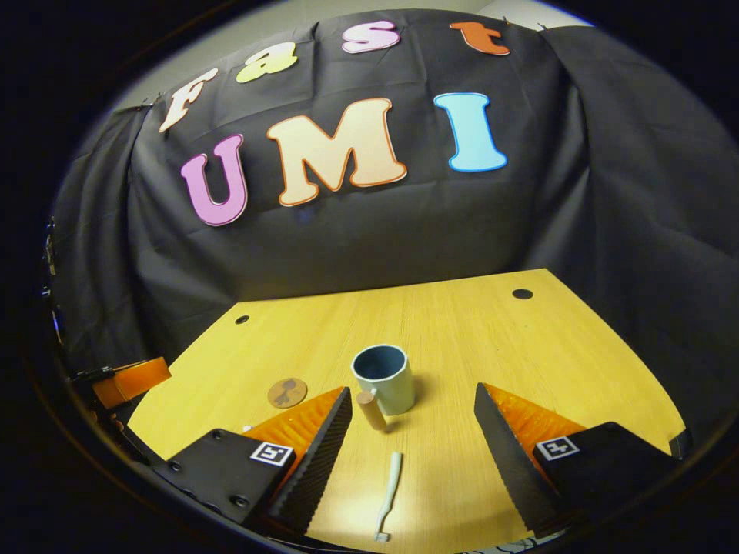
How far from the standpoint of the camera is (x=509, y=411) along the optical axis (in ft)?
0.306

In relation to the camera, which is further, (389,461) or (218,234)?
(218,234)

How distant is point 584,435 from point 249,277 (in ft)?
2.928

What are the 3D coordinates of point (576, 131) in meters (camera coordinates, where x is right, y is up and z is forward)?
(0.650, 0.571, 0.461)

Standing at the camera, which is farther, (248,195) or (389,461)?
(248,195)

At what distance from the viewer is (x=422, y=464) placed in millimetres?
213

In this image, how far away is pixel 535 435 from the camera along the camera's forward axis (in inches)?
2.64

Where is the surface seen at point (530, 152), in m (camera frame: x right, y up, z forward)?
(0.453, 0.431, 0.536)

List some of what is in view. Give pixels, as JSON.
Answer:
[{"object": "cup", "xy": [384, 378]}, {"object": "toothbrush", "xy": [390, 492]}]

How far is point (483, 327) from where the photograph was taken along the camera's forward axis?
0.450m

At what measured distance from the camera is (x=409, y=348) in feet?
1.472

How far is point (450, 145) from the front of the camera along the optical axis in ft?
1.896

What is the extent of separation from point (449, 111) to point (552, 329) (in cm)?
69.9

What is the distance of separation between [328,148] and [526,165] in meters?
0.574

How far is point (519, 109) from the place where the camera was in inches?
19.20

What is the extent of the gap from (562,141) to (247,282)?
118.2 centimetres

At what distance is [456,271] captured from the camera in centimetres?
70.5

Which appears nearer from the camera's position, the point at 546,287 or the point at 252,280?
the point at 546,287
